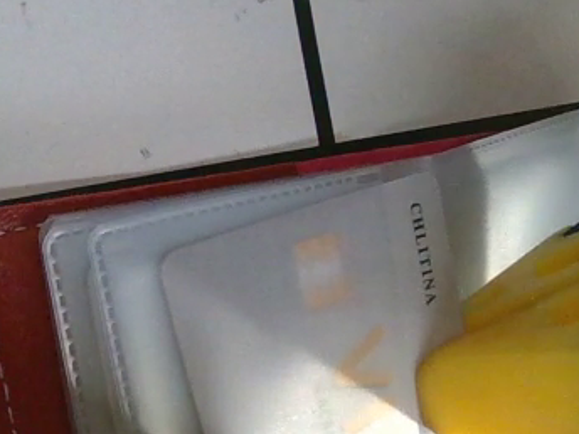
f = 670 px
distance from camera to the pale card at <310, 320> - 10.3 centimeters.
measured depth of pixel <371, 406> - 11.0 centimeters.
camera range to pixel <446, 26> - 14.5 centimeters.
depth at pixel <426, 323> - 11.8 centimeters.
